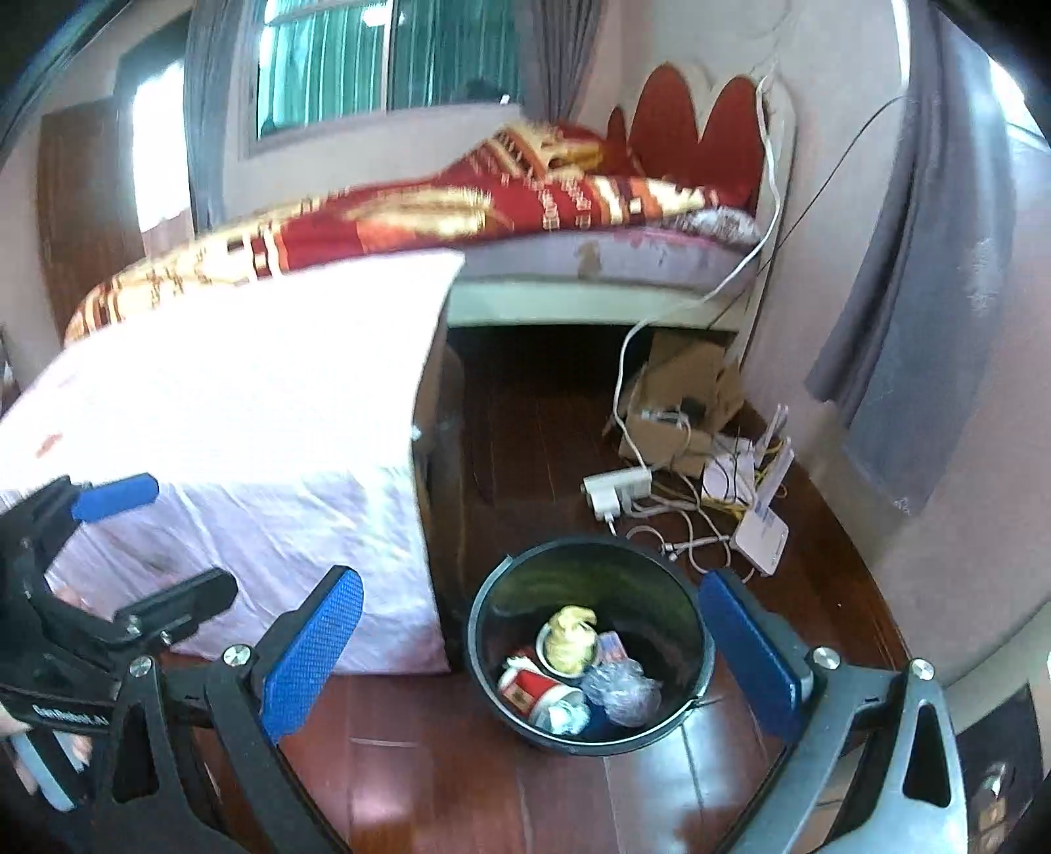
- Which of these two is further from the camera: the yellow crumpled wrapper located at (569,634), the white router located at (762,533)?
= white router
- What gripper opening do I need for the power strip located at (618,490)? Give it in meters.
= 0.082
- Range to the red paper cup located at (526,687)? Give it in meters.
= 0.396
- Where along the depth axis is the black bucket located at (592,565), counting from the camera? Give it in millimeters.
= 461
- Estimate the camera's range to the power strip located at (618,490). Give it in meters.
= 0.763
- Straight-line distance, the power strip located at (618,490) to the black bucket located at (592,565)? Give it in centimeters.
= 32.3
